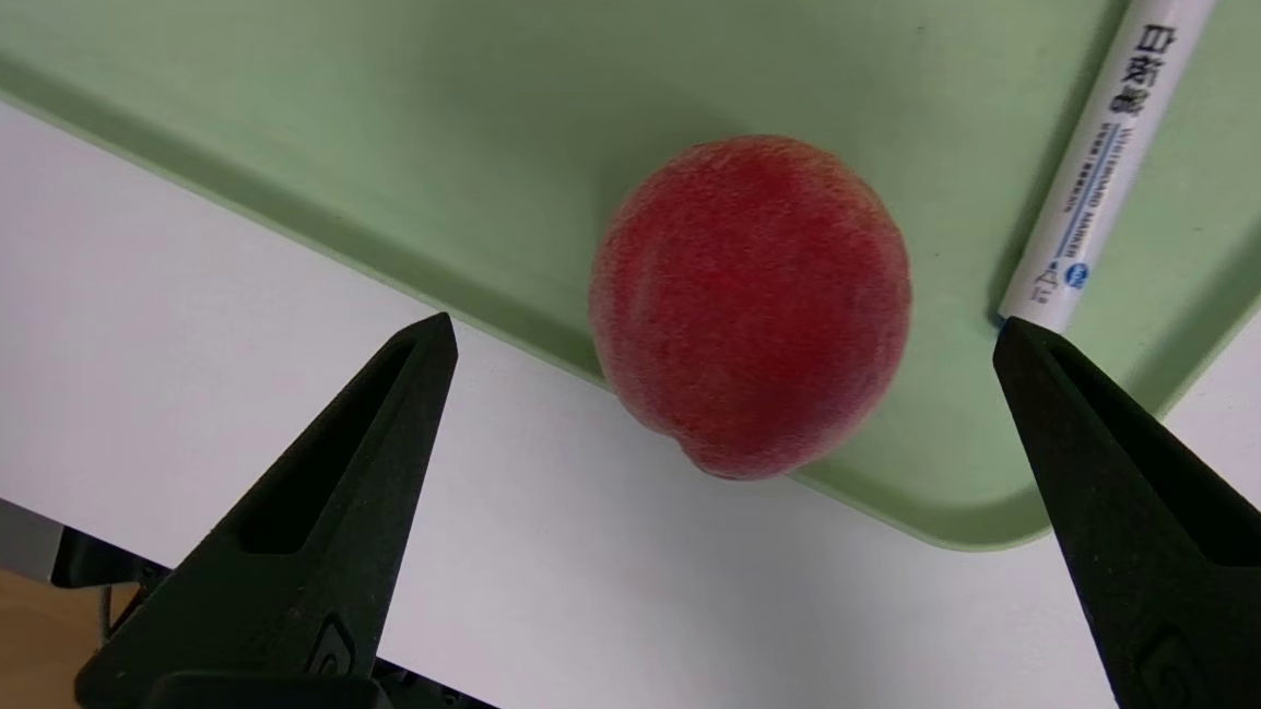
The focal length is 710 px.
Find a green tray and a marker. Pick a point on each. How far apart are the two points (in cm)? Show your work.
Green tray: at (424, 117), depth ≈ 18.4 cm
Marker: at (1153, 59), depth ≈ 15.6 cm
Gap across the image ≈ 17.1 cm
Depth gap = 18.4 − 15.6 = 2.8 cm
Total distance = √(gap across the image² + depth gap²) = √(17.1² + 2.8²) = 17.3 cm
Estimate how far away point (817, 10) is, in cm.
17.0
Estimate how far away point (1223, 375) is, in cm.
20.0
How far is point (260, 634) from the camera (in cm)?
6.5
